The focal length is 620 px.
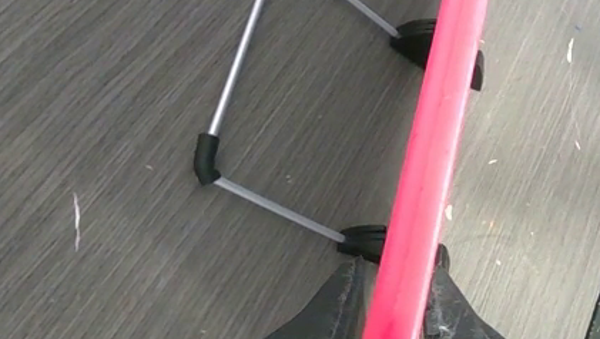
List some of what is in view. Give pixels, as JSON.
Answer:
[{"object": "wire stand", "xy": [240, 59]}]

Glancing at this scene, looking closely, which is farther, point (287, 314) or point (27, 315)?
point (287, 314)

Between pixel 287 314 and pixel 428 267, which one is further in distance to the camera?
pixel 287 314

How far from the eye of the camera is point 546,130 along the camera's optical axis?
504 millimetres

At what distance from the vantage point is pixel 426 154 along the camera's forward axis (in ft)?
0.314

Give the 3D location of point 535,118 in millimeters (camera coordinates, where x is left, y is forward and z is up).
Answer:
(-198, 498, 43)

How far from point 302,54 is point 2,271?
0.196 m

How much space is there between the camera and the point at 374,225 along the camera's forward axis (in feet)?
1.263

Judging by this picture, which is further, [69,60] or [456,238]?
[456,238]

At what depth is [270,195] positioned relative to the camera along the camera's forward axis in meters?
0.349

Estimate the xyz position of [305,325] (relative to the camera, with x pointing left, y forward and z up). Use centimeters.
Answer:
(-0.1, 10.2, -2.6)

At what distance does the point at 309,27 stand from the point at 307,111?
53 mm

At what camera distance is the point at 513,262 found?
1.494 ft

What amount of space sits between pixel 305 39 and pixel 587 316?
1.124ft

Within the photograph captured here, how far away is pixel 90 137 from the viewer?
30.3cm

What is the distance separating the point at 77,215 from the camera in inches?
11.57

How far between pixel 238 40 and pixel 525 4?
284 millimetres

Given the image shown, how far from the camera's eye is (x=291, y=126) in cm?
36.4
